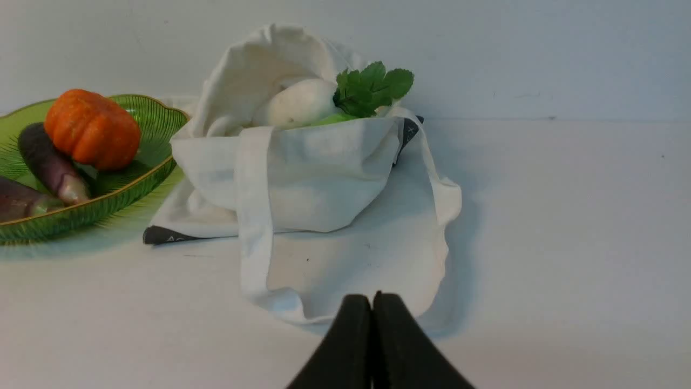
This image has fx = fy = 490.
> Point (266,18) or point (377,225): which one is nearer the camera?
point (377,225)
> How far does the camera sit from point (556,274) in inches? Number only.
13.7
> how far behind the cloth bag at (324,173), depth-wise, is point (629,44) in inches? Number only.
4.9
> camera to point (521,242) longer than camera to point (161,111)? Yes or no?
No.
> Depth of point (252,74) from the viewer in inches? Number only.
18.5
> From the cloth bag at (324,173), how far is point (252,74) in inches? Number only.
6.2
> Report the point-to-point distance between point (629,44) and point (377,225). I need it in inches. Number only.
13.0
